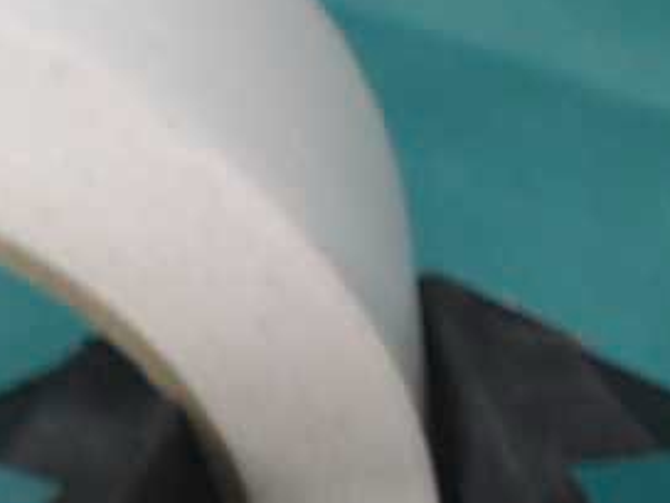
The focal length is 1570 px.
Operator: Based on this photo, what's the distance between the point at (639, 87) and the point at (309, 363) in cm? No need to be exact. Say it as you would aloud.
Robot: Seventeen centimetres
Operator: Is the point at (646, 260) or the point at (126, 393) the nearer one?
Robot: The point at (126, 393)
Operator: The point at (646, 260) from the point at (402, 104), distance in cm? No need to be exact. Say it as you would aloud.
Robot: Five centimetres
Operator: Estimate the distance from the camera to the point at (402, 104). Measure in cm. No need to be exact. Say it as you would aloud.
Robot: Twenty-eight centimetres
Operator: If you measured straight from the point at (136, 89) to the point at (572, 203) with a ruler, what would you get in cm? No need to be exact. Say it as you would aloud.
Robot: Nineteen centimetres
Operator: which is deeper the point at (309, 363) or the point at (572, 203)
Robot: The point at (572, 203)
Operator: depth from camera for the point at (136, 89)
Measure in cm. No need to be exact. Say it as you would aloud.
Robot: Ten centimetres
